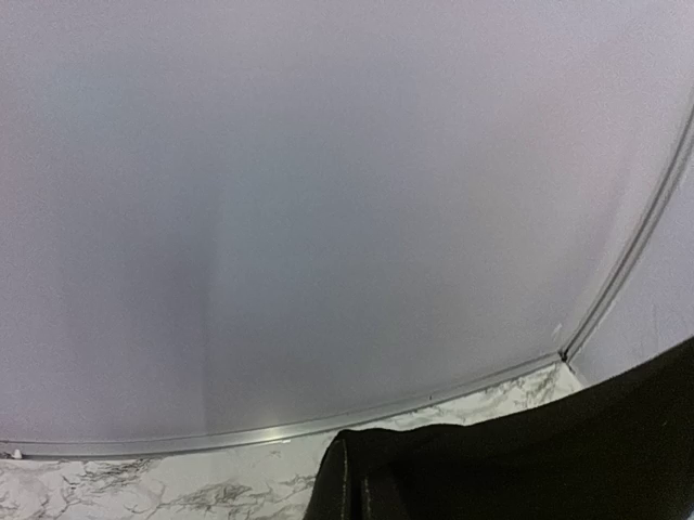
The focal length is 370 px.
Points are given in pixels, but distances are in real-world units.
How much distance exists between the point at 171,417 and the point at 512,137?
1.783 ft

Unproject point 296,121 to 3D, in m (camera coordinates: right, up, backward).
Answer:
(-0.045, 0.114, -0.269)

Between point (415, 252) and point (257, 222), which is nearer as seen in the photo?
point (257, 222)

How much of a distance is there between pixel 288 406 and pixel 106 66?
46.2 centimetres

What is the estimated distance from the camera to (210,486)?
412 millimetres

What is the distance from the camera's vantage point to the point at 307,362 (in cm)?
44.4

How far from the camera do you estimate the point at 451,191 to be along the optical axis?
0.360 meters

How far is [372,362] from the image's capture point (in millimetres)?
489

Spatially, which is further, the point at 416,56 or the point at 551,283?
the point at 551,283

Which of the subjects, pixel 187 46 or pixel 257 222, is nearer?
pixel 187 46

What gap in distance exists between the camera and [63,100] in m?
0.191

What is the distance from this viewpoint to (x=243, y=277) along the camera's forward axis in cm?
33.9

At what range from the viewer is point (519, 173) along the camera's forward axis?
375mm

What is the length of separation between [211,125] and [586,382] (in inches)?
33.94

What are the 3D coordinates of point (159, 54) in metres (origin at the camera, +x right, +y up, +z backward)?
(-0.136, 0.149, -0.203)

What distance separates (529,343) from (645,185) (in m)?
0.370

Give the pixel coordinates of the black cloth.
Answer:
(542, 455)

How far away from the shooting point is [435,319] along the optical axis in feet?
1.566
